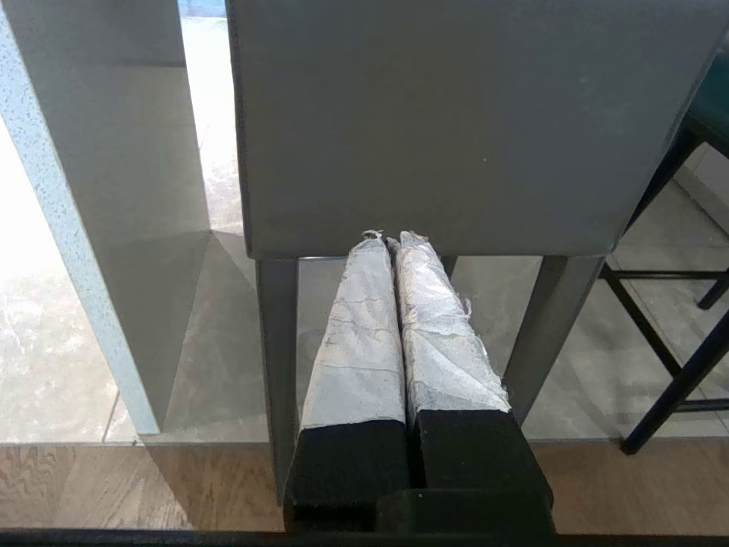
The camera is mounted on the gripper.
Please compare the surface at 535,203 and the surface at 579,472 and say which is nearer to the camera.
The surface at 535,203

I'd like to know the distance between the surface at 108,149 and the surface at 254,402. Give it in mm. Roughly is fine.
Around 524 millimetres

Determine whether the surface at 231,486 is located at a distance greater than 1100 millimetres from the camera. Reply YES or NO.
NO

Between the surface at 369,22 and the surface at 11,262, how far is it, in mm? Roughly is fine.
Around 1156 millimetres

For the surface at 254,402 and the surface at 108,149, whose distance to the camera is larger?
The surface at 254,402

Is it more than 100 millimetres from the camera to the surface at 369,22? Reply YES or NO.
YES

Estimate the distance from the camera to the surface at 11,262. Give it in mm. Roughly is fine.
Around 1123 millimetres

